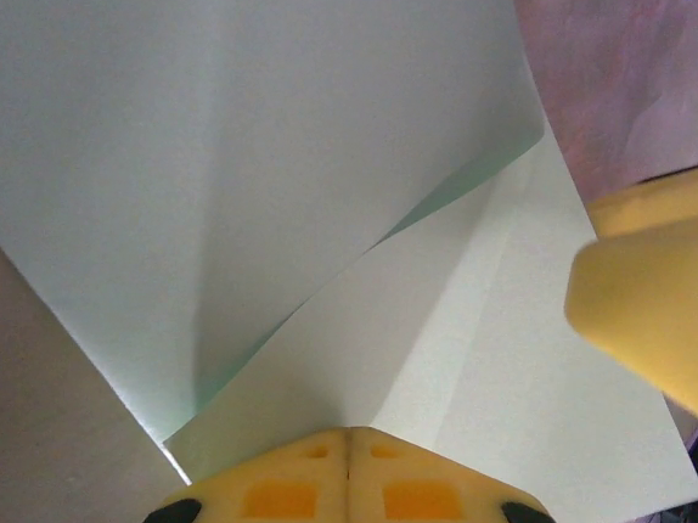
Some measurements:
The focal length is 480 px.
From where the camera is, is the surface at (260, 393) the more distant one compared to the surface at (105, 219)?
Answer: Yes.
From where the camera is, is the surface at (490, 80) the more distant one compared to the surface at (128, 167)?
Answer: Yes.
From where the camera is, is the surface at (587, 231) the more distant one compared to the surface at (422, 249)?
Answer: Yes.
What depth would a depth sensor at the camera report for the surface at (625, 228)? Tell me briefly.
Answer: Somewhere near 108 mm.
